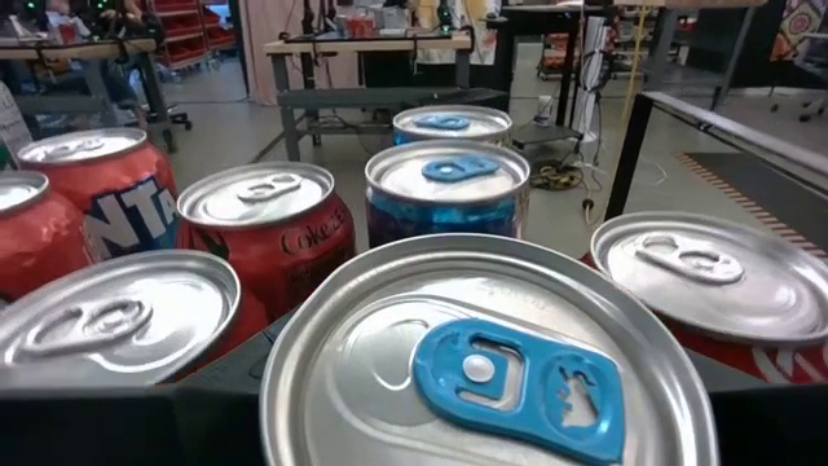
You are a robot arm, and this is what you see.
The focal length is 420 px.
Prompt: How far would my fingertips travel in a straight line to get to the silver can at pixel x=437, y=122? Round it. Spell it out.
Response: Ten centimetres.

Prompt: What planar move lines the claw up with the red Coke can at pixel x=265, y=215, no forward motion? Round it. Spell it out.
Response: Left: six centimetres; up: one centimetre.

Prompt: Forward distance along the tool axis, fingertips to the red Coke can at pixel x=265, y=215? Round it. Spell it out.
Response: Three centimetres.

